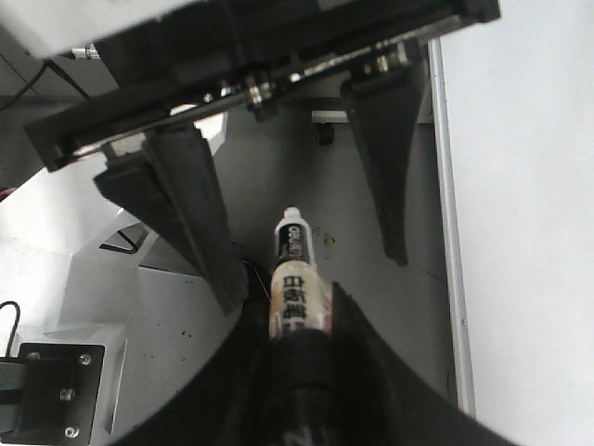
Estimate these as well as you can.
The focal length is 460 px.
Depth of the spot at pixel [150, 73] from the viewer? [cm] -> 12.6 centimeters
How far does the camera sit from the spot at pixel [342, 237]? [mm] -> 1205 millimeters
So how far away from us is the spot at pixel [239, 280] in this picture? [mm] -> 183 millimeters
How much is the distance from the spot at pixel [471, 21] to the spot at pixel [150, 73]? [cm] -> 9.3 centimeters
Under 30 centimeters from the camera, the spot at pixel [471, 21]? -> yep
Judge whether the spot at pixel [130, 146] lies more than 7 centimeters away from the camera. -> yep
